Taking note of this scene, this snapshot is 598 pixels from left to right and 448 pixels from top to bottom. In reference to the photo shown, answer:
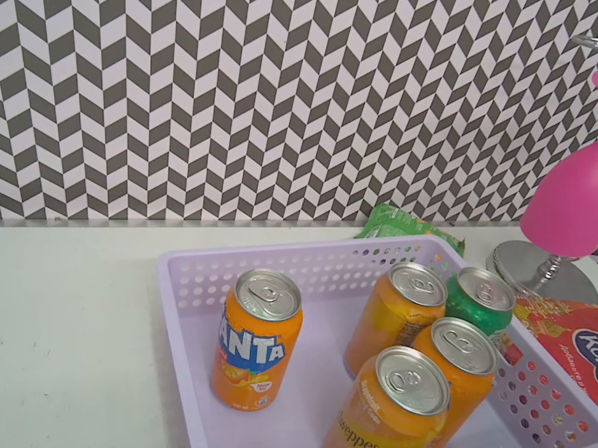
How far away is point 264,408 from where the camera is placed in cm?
39.1

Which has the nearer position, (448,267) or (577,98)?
(448,267)

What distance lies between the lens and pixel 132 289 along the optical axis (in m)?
0.449

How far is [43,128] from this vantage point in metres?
0.452

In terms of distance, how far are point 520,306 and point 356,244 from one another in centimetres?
23.0

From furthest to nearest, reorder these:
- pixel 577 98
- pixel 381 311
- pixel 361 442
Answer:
pixel 577 98 > pixel 381 311 > pixel 361 442

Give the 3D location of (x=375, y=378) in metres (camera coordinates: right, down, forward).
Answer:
(0.053, 0.104, 0.312)

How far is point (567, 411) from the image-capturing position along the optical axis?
0.412m

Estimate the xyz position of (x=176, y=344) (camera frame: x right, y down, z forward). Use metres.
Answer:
(-0.095, 0.088, 0.316)

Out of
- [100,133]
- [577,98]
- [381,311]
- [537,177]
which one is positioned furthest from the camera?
[537,177]

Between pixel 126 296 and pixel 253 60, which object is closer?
pixel 126 296

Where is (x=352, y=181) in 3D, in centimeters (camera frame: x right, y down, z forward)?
(7.5, -5.6, 64.6)

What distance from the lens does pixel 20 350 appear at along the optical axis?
35.9 centimetres

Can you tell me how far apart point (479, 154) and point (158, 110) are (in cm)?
48.0

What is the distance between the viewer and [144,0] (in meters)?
0.425

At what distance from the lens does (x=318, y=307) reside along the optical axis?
514 millimetres

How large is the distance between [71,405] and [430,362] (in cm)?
29.5

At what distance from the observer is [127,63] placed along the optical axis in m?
0.449

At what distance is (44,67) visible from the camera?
0.421 meters

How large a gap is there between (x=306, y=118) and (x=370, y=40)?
0.361 ft

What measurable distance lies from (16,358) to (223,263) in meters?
0.208

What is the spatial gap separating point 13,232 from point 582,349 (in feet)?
2.134

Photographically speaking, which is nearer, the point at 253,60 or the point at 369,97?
the point at 253,60
